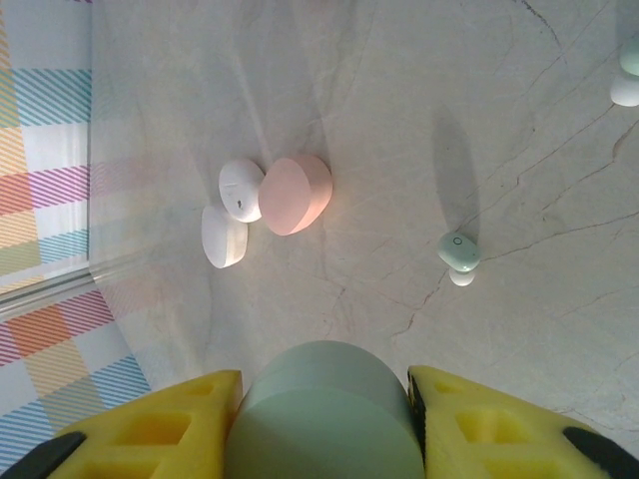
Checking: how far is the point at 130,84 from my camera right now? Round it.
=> 42 cm
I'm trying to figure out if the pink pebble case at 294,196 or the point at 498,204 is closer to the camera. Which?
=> The point at 498,204
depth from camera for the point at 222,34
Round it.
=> 29 cm
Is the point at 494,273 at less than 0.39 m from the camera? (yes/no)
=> Yes
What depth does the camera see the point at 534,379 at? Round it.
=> 19 cm
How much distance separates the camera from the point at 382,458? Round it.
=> 7 cm
